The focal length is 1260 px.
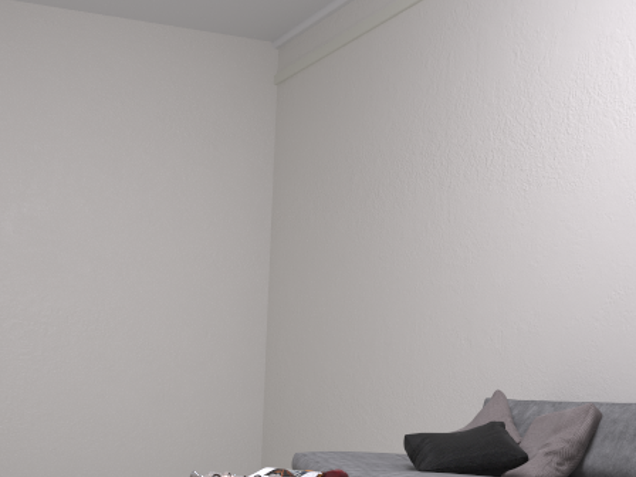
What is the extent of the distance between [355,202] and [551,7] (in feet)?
6.72

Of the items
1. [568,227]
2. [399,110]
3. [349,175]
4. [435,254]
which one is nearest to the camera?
[568,227]

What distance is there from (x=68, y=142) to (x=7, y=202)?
56 cm

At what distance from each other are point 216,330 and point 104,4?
2.23 m

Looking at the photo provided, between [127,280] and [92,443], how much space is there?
42.8 inches

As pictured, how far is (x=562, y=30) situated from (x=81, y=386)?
13.0 ft

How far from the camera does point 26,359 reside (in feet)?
25.9

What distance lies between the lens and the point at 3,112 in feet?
26.3

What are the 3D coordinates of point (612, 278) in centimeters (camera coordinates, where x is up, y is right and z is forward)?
(-17, 120, 518)

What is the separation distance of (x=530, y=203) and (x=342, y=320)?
1.99 metres

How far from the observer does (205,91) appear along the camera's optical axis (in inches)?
338

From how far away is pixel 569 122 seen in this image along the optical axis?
5567 millimetres

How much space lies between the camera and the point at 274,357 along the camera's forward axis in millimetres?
8402

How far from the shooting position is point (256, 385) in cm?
850

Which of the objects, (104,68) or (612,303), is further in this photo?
(104,68)

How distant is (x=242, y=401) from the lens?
333 inches

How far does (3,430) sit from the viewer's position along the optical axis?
25.5 feet

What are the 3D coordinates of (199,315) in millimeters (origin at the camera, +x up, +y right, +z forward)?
(-519, -795, 8391)

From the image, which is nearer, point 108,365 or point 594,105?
point 594,105

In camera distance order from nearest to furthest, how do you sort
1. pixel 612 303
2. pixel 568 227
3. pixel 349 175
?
pixel 612 303 < pixel 568 227 < pixel 349 175

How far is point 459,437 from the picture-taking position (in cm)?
474

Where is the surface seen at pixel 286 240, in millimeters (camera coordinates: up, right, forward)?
(-17, -215, 8411)
